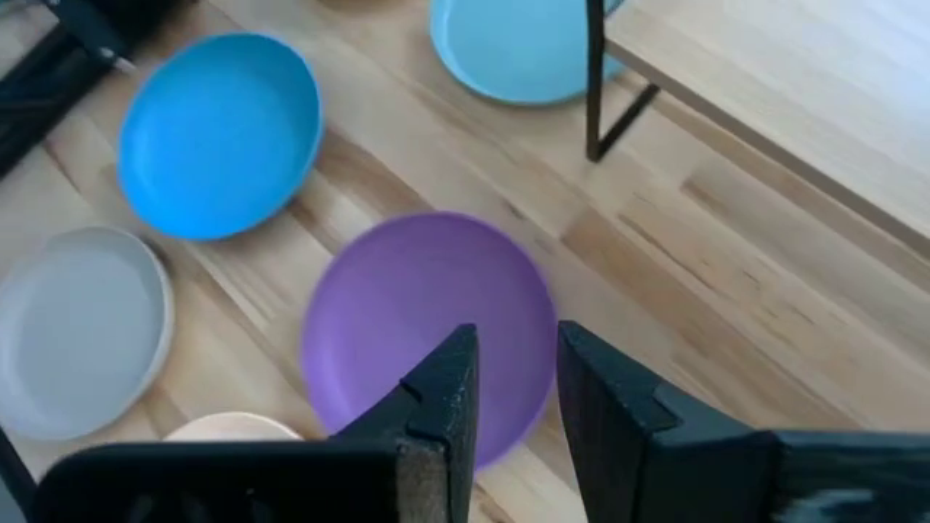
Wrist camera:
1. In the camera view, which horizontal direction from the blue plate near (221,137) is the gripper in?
Right.
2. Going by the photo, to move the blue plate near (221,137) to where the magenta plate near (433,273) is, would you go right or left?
Right.
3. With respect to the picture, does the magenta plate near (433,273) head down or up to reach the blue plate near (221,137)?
Up.
